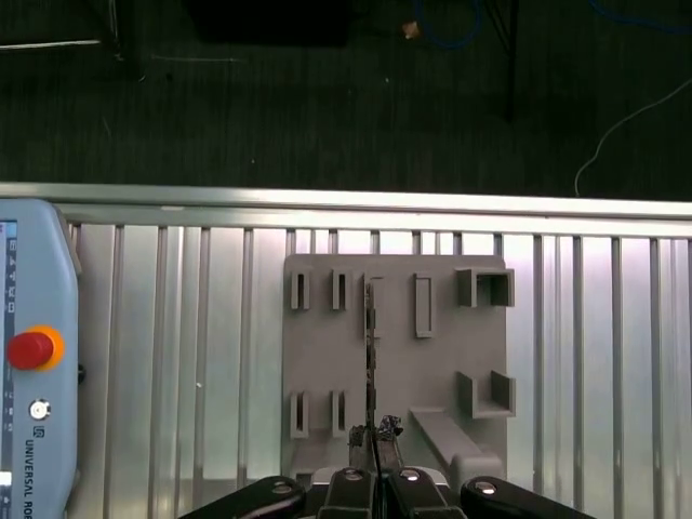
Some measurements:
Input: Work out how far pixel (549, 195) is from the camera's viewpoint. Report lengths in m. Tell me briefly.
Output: Pixel (549, 195) sits about 1.272 m away.
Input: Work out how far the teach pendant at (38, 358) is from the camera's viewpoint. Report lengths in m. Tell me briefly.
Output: The teach pendant at (38, 358) sits about 0.328 m away.
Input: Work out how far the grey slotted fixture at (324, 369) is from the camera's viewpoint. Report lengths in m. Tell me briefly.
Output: The grey slotted fixture at (324, 369) sits about 0.392 m away.
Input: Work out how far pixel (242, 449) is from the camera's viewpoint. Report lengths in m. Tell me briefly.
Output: Pixel (242, 449) sits about 0.391 m away.
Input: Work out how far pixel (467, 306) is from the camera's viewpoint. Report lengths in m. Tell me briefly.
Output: Pixel (467, 306) sits about 0.373 m away.
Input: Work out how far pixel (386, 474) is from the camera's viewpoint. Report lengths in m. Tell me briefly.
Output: Pixel (386, 474) sits about 0.126 m away.
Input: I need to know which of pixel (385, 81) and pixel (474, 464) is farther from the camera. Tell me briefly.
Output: Pixel (385, 81) is the farther one.
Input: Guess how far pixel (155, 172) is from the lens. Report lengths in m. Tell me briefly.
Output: I'd say 1.204 m.
